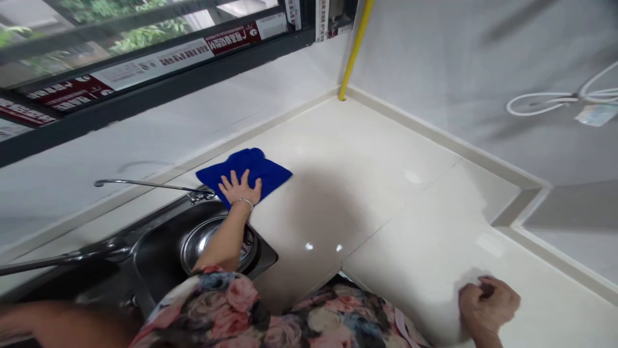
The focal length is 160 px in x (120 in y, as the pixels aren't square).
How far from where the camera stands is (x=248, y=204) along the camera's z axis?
0.434 meters

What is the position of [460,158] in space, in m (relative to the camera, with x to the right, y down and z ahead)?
(0.499, -0.068, 0.535)

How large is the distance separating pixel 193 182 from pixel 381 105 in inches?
29.64

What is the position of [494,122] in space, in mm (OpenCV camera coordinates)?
(479, -181, 416)

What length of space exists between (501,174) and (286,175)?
0.713m

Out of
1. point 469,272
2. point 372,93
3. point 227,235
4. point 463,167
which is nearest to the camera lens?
point 227,235

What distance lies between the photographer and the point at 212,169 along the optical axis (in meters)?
0.518

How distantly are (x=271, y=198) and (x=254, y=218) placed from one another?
8.5cm

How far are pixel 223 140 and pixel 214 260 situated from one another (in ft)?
1.425

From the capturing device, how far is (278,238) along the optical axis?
0.424m

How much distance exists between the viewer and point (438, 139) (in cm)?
55.0

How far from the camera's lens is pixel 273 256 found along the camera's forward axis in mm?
427

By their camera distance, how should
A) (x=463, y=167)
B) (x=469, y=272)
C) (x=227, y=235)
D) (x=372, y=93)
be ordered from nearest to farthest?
(x=227, y=235), (x=469, y=272), (x=463, y=167), (x=372, y=93)

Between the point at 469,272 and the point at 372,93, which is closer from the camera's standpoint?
the point at 469,272

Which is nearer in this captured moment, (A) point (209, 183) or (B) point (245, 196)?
(B) point (245, 196)

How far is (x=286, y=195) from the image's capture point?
46.9cm

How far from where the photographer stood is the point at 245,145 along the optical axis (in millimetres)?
553

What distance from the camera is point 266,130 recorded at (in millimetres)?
593

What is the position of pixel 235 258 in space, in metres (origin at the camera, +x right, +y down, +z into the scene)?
(-0.157, 0.227, 0.318)

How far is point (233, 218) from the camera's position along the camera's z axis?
0.382m

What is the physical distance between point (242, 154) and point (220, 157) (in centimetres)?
7.1

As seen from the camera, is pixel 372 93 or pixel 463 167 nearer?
pixel 463 167

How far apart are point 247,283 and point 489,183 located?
2.426ft
